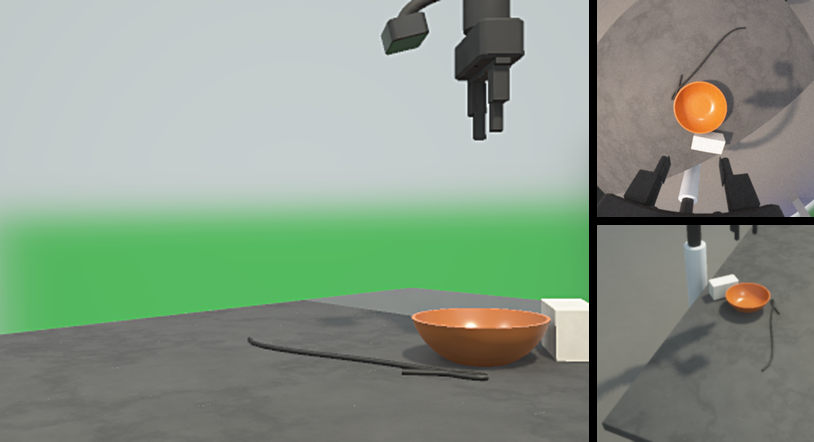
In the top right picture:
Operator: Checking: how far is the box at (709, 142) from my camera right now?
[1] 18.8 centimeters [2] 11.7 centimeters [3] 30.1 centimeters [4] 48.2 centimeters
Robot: 3
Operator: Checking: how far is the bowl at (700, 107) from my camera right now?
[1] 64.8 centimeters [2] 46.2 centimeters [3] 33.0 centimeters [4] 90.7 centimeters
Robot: 3
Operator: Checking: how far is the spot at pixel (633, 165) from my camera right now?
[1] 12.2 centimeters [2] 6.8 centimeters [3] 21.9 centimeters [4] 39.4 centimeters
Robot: 4
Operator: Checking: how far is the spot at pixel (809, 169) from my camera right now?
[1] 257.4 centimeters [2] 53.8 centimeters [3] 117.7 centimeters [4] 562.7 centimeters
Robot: 3
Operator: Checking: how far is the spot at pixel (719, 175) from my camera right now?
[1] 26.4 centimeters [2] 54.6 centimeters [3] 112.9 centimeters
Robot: 3
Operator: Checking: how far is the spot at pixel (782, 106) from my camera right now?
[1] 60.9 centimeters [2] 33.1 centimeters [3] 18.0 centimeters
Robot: 2
